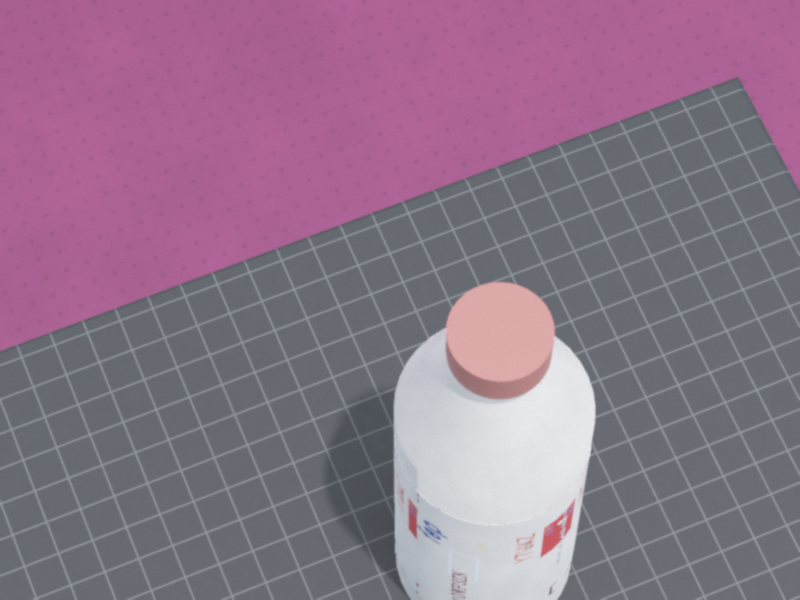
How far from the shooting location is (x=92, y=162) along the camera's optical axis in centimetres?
168.9

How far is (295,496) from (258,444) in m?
0.023

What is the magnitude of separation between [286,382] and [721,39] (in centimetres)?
85.5

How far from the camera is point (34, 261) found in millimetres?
1660

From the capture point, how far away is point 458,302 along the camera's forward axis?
2.430 ft

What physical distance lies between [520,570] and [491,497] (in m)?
0.068

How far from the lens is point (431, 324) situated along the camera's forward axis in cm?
94.0

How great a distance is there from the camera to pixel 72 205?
1.676 m

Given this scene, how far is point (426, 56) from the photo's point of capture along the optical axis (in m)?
1.720

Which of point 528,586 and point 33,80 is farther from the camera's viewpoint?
point 33,80

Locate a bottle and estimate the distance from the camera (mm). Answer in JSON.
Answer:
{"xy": [490, 453], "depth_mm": 762}

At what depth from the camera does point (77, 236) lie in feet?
5.469

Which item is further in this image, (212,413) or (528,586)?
(212,413)

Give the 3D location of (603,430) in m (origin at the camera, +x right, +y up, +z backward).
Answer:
(0.070, -0.045, -0.923)

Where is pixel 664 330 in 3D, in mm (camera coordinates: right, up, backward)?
(93, -11, -938)

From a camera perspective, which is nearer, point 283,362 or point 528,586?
point 528,586

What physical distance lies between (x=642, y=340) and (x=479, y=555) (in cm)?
14.8

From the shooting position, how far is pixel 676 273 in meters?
0.948
